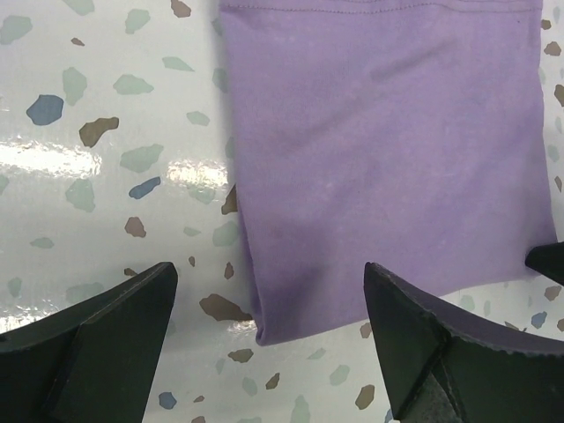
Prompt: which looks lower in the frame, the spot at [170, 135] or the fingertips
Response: the fingertips

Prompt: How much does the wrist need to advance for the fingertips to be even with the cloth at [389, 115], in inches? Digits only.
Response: 4.4

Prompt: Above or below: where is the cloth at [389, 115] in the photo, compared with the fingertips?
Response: above

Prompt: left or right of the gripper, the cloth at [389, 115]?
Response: right

